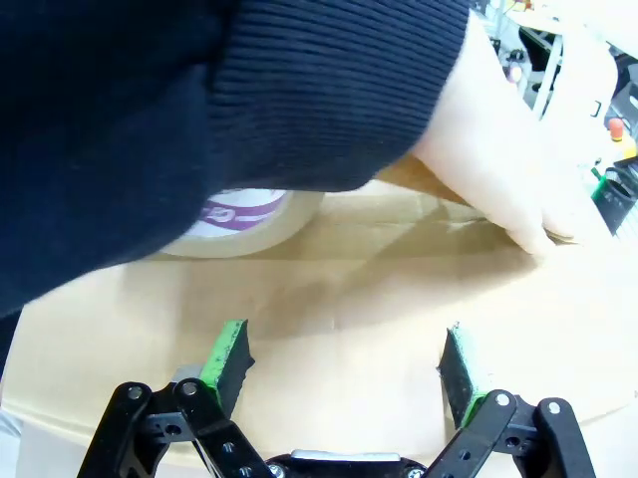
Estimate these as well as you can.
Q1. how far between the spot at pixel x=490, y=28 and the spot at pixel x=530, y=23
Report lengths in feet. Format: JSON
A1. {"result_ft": 0.7}

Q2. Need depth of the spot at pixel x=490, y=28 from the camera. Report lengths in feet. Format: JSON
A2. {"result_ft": 4.1}

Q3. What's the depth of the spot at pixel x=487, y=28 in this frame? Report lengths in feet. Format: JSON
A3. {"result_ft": 4.1}

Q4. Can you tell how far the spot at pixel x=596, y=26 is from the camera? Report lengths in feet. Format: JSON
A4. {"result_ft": 1.2}

